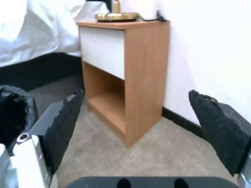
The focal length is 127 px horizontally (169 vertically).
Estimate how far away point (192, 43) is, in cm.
60.7
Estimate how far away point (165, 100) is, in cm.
80.8
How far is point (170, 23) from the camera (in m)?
0.660
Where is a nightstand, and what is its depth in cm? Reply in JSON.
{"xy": [125, 73], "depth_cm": 52.1}
